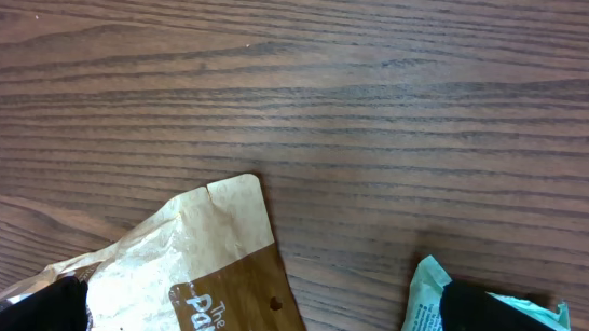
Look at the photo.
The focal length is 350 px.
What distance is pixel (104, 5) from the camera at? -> That's 20.5 centimetres.
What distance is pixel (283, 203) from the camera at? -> That's 20.1 centimetres.
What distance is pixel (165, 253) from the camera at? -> That's 17.5 centimetres.
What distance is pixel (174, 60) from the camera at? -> That's 20.2 centimetres.
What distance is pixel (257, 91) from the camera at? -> That's 19.8 centimetres.
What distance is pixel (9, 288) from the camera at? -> That's 22.6 centimetres.
